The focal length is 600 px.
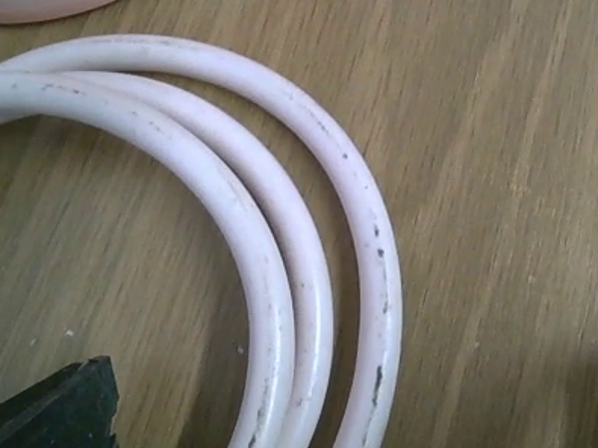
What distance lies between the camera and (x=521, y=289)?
0.332 feet

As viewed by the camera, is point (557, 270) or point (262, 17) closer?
point (557, 270)

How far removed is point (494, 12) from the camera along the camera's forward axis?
114 mm

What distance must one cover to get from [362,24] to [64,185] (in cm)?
6.6

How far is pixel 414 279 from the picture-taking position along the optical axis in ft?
0.343

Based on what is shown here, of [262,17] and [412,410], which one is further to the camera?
[262,17]

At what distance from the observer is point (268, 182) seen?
10.4cm

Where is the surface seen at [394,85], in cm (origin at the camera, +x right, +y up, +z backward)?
(1.9, 2.7, -11.4)

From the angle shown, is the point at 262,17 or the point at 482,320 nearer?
the point at 482,320

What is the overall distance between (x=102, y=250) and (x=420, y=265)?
0.192 ft

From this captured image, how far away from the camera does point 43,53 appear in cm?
11.5

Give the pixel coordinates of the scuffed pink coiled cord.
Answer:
(382, 300)

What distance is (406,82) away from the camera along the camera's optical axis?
0.114 meters

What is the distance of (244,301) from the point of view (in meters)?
0.108

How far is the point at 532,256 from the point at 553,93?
0.107 feet

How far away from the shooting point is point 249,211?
0.101m

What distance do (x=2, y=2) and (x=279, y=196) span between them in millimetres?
68

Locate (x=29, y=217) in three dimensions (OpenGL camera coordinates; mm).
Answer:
(-50, 2, -119)
